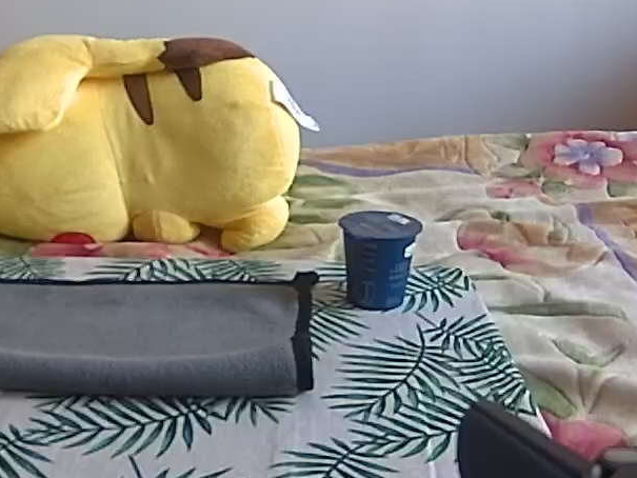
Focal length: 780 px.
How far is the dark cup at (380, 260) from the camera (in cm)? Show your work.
Physical size ~ 7.9 cm
Edge pixels: (380, 211), (380, 311)
Size in the image = 311 - 211 = 100 px
Depth = focal length * physical size / size in the image = 780 * 7.9 / 100 = 61.6 cm
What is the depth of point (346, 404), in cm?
46.9
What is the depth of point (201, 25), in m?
1.724
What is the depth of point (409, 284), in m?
0.648
